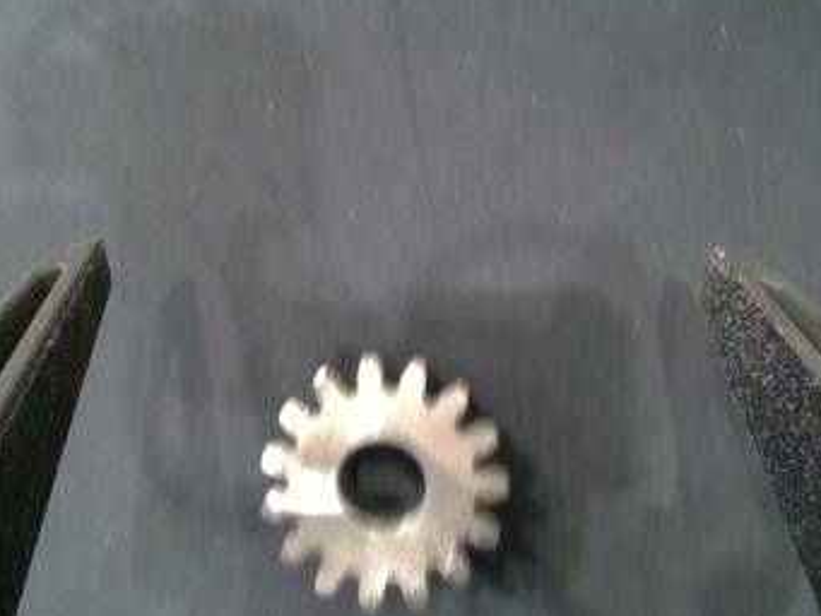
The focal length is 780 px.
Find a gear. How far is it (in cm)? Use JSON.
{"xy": [379, 424], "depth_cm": 13.2}
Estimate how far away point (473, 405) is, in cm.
15.4
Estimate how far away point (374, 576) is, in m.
0.13
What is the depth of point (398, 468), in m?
0.14
